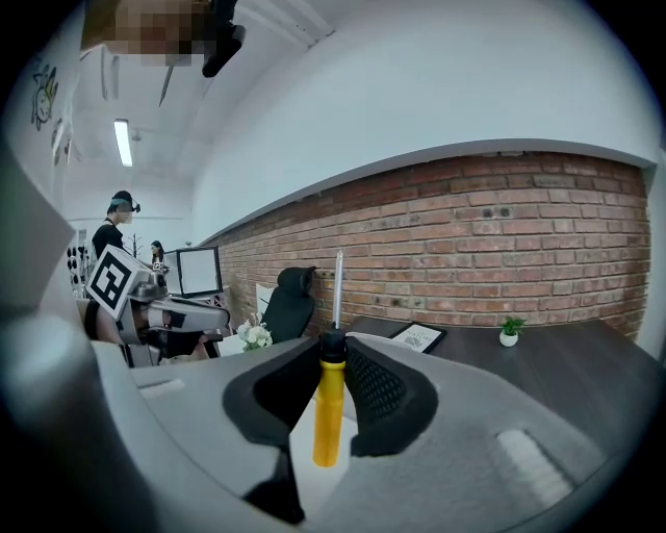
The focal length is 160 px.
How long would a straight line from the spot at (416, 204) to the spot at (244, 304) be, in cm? Close to 178.5 cm.
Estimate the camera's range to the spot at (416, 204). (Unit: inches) I'd say 22.8 in.
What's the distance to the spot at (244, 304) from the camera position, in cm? 155.8 cm or so.
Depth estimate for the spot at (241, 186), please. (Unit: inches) It's 44.7 in away.
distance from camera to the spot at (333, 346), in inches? 4.0 in from the camera.
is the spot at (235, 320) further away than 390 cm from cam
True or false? False.
